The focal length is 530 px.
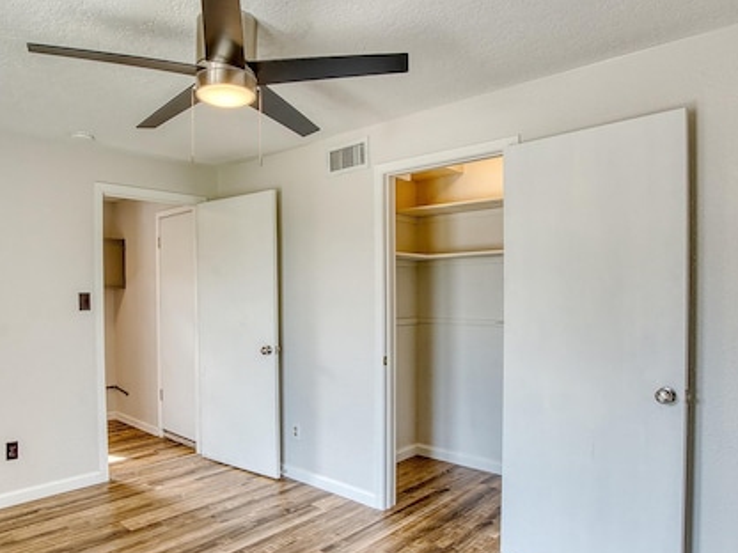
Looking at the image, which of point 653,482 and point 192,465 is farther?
point 192,465

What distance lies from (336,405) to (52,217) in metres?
2.26

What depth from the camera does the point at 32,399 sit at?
10.4ft

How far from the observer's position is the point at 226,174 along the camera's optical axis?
169 inches

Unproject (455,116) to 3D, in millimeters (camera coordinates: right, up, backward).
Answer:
(448, 870, -3060)

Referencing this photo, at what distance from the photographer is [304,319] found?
372 centimetres

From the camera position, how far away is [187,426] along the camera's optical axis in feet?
14.6

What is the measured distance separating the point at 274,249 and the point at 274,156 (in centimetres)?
71

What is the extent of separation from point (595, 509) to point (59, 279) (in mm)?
3321

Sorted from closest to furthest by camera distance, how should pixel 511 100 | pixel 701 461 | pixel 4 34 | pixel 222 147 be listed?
pixel 4 34
pixel 701 461
pixel 511 100
pixel 222 147

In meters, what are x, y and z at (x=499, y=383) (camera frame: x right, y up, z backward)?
(0.94, -0.80, -4.08)

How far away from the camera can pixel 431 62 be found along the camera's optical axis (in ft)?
8.29

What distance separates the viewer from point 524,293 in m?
2.70

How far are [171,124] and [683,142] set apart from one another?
2580mm

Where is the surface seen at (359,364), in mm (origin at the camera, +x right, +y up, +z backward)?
(-75, -563, -3400)

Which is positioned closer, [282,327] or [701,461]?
[701,461]

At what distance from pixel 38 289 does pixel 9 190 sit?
25.3 inches

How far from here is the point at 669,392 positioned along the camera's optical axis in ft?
7.55

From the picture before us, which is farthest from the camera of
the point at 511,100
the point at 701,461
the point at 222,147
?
the point at 222,147

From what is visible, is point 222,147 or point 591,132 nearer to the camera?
point 591,132

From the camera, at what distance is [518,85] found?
2848mm

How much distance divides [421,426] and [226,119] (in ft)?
9.32

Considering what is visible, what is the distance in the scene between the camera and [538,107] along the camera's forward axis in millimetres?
2791
